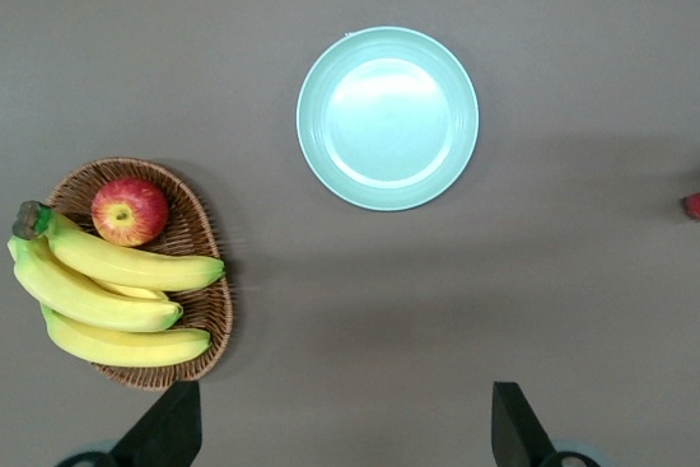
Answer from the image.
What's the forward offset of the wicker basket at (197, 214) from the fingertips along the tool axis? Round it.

39 centimetres

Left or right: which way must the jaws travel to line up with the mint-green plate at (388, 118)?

right

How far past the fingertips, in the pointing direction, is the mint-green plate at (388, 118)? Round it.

40 centimetres

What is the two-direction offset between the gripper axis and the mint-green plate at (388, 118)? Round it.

2 centimetres to the right / 12 centimetres up

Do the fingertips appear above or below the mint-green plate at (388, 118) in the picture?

below

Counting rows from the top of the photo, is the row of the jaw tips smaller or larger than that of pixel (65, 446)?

smaller

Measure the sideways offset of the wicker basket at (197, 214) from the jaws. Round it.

19 centimetres to the left

